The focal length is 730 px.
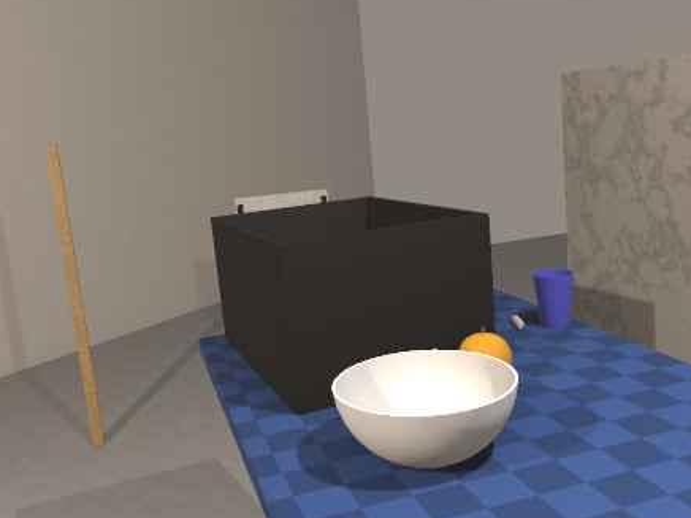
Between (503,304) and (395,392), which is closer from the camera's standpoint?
(395,392)

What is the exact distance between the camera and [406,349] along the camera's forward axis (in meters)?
0.97

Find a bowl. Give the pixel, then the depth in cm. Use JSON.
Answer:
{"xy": [427, 393], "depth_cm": 86.6}

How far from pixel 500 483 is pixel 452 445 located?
6.2 centimetres

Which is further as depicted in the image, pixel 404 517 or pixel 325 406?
pixel 325 406

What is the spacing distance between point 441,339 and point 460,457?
279 millimetres

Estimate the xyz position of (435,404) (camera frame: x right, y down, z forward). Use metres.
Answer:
(0.106, 0.172, 0.858)

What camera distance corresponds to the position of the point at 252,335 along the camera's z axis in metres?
1.08

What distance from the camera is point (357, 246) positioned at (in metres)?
0.92

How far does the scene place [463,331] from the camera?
999 millimetres

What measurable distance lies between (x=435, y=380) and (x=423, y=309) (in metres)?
0.13

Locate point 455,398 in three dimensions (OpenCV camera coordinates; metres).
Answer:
(0.129, 0.164, 0.852)

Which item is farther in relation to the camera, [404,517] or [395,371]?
[395,371]

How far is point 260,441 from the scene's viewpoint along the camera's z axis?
2.814ft

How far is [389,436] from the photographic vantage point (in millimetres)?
704

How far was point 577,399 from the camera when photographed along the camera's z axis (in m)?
0.89

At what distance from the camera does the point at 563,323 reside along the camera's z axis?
1.17 metres

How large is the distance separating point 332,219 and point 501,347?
48.0 cm

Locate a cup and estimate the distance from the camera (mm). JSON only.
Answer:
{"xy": [553, 297], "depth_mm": 1159}
